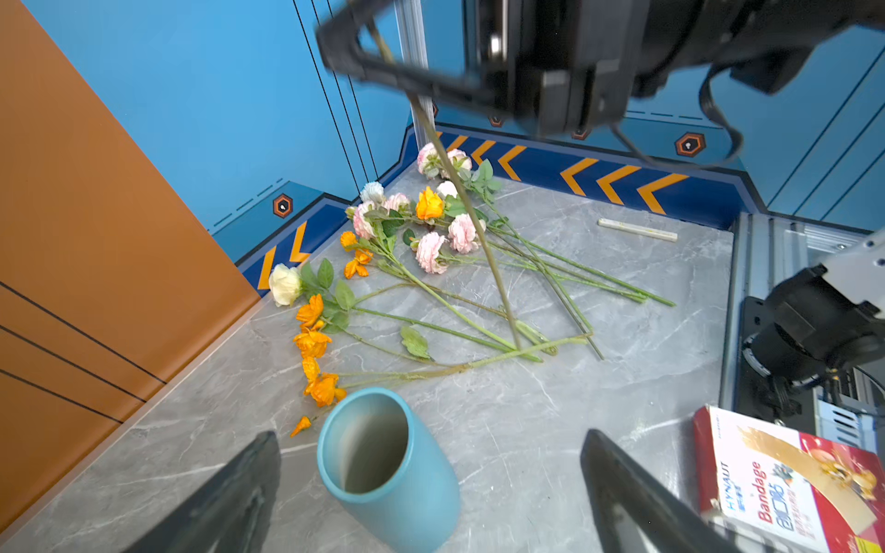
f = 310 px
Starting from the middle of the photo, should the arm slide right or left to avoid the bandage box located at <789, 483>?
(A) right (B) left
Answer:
(B)
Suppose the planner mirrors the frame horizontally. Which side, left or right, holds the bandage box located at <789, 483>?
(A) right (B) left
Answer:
(B)
